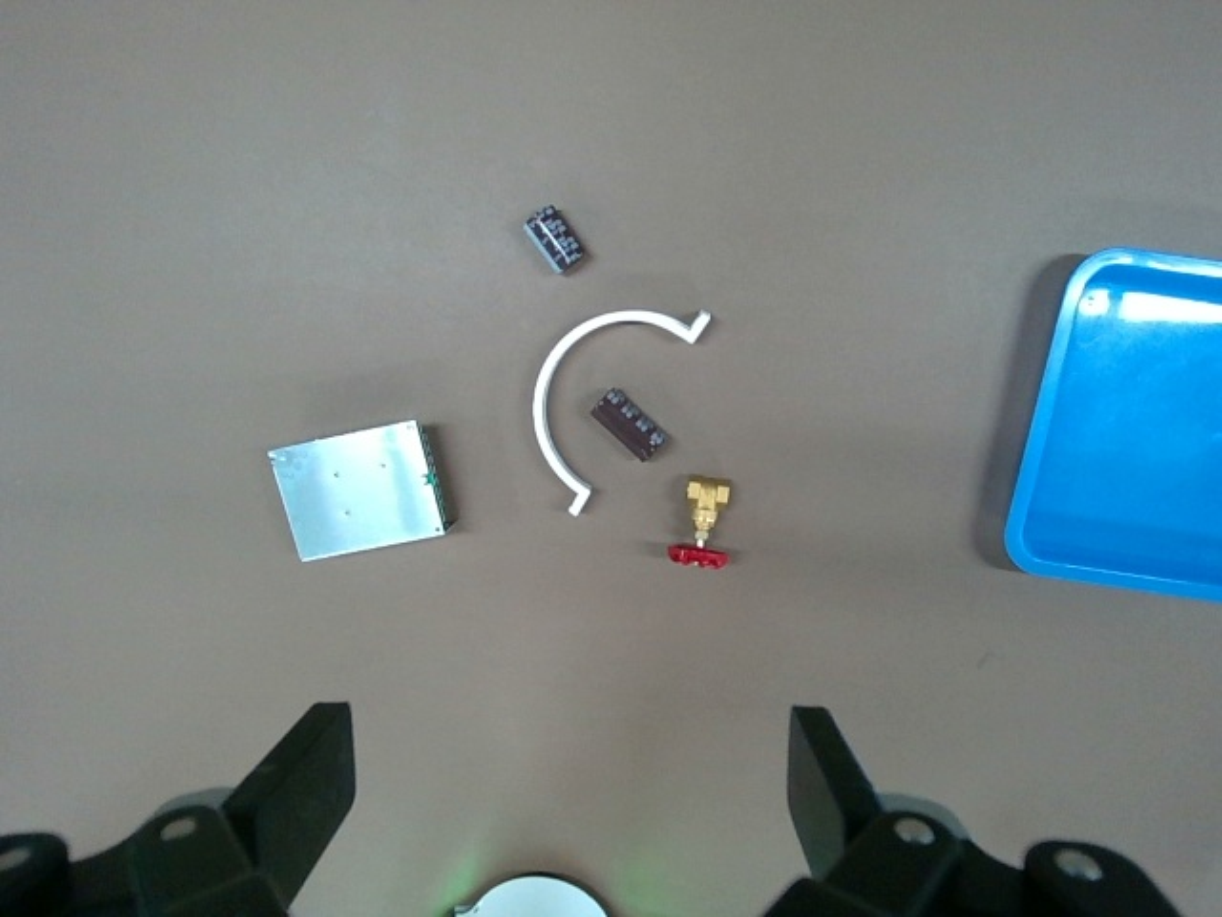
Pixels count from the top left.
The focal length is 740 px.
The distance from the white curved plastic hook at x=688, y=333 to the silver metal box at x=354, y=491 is 305 millimetres.
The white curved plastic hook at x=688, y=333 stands 24 millimetres high.
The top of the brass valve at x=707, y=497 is 30 millimetres above the tabletop.
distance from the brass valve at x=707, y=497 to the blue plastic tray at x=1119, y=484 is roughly 350 millimetres
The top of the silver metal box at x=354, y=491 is 35 millimetres above the tabletop.
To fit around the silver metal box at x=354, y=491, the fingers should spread 130 millimetres.
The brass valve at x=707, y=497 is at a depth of 610 millimetres.
